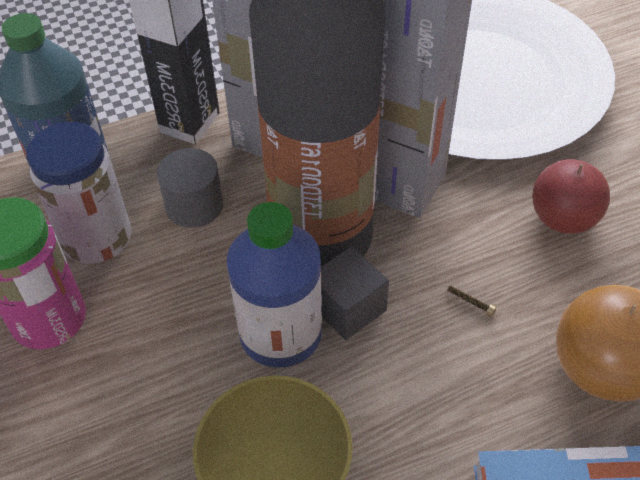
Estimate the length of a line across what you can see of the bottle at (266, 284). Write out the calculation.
Actual size ≈ 6.2 cm
Endpoints: (231, 286), (320, 283)
Size in pixels = √((320 − 231)² + (286 − 283)²) = 89 px
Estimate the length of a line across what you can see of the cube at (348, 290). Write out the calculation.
Actual size ≈ 5.8 cm
Endpoints: (328, 262), (371, 320)
Size in pixels = √((371 − 328)² + (320 − 262)²) = 72 px
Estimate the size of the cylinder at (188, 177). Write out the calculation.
Actual size ≈ 6.8 cm
Endpoints: (181, 149), (200, 225)
Size in pixels = √((200 − 181)² + (225 − 149)²) = 78 px
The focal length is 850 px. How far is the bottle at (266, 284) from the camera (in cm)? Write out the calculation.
Depth = focal length × actual size / size in pixels = 850 × 6.2 / 89 = 59.2 cm
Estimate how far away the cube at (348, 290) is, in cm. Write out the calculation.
Depth = focal length × actual size / size in pixels = 850 × 5.8 / 72 = 68.5 cm
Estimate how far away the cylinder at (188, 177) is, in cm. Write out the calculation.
Depth = focal length × actual size / size in pixels = 850 × 6.8 / 78 = 74.1 cm
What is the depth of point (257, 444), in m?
0.607
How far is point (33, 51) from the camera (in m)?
0.654
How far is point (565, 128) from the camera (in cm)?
77.9
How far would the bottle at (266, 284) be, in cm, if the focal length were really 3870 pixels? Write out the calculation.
Depth = focal length × actual size / size in pixels = 3870 × 6.2 / 89 = 269.6 cm
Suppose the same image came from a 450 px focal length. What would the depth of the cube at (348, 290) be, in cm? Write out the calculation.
Depth = focal length × actual size / size in pixels = 450 × 5.8 / 72 = 36.2 cm
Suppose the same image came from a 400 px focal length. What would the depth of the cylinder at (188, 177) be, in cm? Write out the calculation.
Depth = focal length × actual size / size in pixels = 400 × 6.8 / 78 = 34.9 cm
